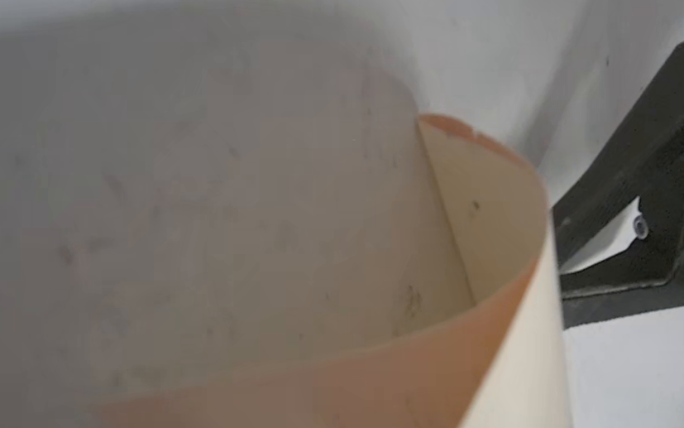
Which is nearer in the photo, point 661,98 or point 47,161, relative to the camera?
point 47,161

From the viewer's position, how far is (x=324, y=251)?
8.8 cm

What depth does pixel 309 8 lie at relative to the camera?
0.264ft

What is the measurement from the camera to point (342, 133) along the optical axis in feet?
0.287

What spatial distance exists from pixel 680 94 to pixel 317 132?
0.091 m

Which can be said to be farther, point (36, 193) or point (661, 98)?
point (661, 98)

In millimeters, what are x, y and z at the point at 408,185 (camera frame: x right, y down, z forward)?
(12, -4, 99)

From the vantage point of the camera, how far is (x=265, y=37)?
0.249 ft

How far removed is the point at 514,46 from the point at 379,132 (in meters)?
0.047

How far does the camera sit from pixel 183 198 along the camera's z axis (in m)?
0.071

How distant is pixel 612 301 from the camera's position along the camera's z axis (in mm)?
134

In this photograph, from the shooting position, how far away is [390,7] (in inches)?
3.59

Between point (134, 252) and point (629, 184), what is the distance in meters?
0.103

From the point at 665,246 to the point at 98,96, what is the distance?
0.137m

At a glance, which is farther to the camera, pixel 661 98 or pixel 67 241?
pixel 661 98

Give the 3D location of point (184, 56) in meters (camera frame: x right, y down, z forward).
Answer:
(-0.017, -0.016, 0.069)

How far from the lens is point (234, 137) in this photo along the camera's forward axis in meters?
0.075

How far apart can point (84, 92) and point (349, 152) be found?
0.039 m

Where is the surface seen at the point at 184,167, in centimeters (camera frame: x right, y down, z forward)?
(-1.8, -0.5, 7.0)

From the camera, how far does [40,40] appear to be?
5.9 cm
